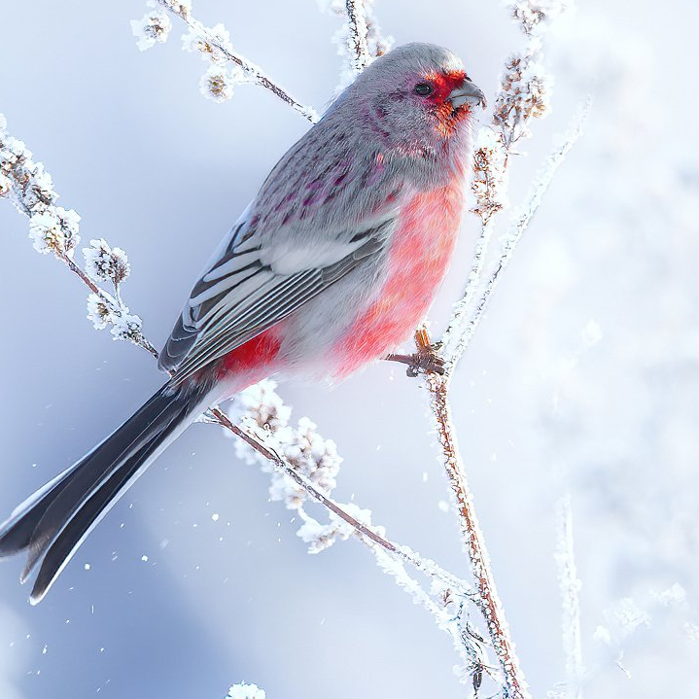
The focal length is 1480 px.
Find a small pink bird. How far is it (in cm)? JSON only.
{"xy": [294, 281], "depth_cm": 33.6}
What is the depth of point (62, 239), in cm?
28.3
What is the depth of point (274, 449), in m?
0.296
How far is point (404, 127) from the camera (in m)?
0.342
